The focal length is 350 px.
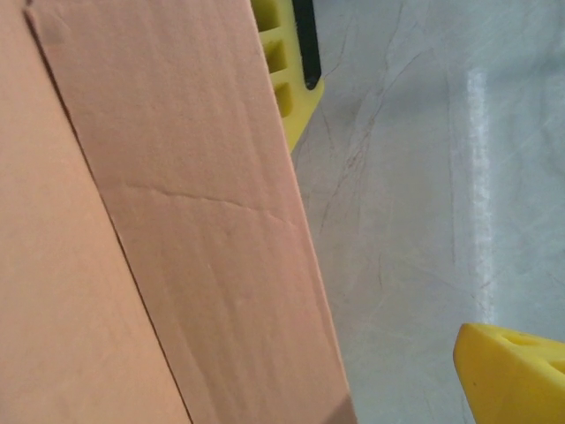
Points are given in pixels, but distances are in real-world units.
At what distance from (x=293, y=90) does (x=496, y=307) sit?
0.157 metres

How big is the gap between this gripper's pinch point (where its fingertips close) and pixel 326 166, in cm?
11.9

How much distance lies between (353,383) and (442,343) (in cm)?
5.2

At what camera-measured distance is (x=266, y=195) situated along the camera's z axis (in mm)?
69

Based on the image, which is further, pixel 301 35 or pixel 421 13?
pixel 421 13

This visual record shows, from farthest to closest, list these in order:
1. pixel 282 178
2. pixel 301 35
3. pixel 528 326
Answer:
pixel 528 326 → pixel 301 35 → pixel 282 178

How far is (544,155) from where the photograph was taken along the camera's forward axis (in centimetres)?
17.5

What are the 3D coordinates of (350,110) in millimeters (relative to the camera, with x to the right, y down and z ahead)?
(40, -56, 190)

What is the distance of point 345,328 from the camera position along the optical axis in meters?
0.187

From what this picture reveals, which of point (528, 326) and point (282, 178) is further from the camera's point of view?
point (528, 326)

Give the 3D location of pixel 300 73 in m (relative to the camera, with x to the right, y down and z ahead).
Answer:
(0.006, -0.039, 0.097)

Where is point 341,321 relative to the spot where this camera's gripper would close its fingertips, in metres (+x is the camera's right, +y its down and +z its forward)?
(0.034, 0.024, 0.094)

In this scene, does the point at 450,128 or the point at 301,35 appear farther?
the point at 450,128

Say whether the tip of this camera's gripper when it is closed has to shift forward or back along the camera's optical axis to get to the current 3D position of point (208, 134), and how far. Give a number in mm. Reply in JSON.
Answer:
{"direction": "back", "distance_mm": 29}

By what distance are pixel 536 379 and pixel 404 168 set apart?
13.3 centimetres

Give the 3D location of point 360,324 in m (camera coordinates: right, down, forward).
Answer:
(0.045, 0.060, 0.185)

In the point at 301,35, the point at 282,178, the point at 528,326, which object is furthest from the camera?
the point at 528,326

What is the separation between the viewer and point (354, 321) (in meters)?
0.186

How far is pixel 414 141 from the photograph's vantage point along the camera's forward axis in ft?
0.606

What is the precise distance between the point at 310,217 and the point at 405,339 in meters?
0.082

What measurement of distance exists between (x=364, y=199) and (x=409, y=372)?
94 mm

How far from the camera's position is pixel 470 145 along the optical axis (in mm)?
180

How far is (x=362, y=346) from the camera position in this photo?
185 mm

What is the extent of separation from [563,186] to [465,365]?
0.138 m

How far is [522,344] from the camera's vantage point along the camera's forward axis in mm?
78

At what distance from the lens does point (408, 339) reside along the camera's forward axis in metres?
0.182

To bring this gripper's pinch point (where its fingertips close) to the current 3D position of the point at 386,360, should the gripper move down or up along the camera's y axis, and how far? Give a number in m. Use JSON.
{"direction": "down", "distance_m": 0.043}
